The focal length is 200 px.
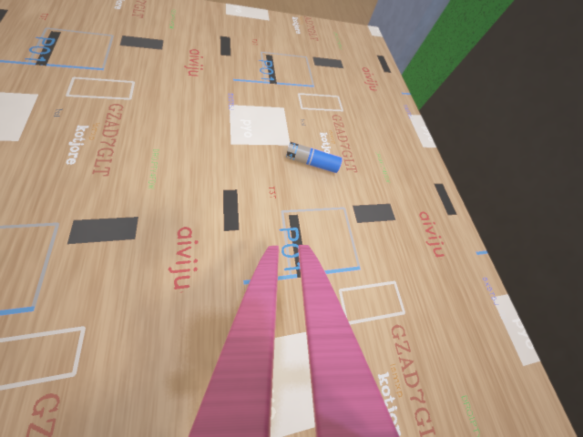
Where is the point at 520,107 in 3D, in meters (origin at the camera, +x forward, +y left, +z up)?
(0.447, -0.503, 0.243)

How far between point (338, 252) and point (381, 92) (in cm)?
31.1

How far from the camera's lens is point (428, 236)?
262mm

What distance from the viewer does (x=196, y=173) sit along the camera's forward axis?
238 mm

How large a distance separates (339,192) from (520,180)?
49.0 centimetres

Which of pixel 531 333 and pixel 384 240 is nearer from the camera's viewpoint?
pixel 384 240

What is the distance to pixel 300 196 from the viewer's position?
0.825ft

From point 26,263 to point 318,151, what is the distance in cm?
30.3

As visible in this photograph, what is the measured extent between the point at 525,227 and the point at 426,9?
5.770 feet

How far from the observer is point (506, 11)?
1.506 ft

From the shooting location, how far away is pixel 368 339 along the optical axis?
203 millimetres

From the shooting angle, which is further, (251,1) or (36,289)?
(251,1)

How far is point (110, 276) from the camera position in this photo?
18.5cm

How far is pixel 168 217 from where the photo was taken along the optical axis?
0.21m

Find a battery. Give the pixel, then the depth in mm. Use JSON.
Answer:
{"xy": [313, 157], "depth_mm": 255}

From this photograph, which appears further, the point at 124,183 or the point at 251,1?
the point at 251,1

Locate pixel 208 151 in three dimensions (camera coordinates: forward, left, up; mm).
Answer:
(253, 103, 83)

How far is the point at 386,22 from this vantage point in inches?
69.06
